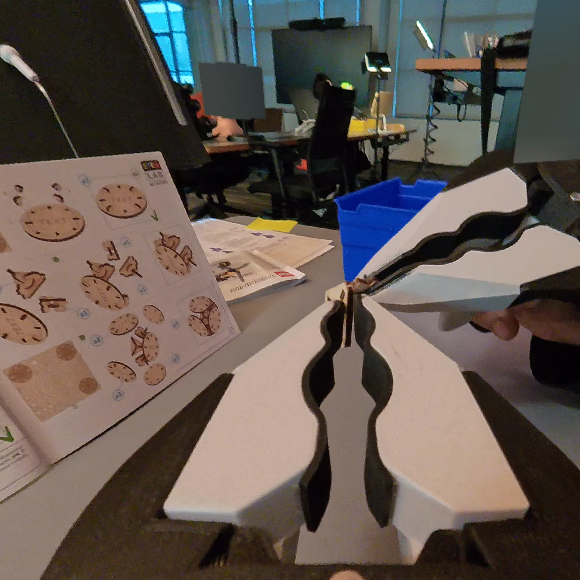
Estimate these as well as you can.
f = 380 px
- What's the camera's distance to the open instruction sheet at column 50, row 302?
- Approx. 26.8 centimetres
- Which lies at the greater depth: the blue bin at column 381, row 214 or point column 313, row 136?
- Point column 313, row 136
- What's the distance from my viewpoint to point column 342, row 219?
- Approx. 45.1 centimetres
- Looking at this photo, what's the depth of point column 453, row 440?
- Approx. 6.9 centimetres
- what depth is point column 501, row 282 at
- Approx. 14.2 centimetres
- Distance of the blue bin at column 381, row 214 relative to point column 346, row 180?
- Approx. 242.8 centimetres
